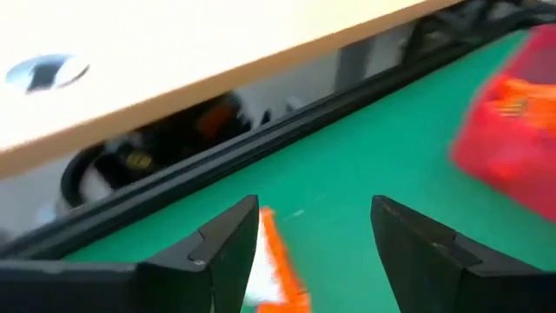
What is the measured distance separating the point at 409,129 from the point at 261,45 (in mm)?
190

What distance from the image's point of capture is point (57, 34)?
34.5 centimetres

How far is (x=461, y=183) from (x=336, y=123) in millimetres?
120

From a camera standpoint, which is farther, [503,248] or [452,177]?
[452,177]

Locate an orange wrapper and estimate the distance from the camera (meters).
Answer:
(280,269), 0.168 meters

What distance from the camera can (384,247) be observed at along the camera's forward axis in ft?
0.299

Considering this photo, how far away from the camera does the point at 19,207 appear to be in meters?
0.217

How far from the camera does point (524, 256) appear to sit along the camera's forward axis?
7.69 inches

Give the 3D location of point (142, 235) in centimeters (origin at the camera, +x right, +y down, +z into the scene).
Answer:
(-9.9, 5.5, 20.2)

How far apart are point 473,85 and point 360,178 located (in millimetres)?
208

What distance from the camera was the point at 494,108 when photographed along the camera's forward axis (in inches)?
7.63

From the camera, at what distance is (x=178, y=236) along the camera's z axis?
0.201 metres

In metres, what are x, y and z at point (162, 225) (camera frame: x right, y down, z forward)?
(-0.087, 0.049, 0.207)

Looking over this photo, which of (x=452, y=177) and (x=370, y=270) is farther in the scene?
(x=452, y=177)

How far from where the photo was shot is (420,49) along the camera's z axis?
0.379 metres

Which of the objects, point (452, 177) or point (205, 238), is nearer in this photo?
point (205, 238)

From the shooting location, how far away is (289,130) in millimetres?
254

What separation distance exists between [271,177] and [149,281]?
0.198m
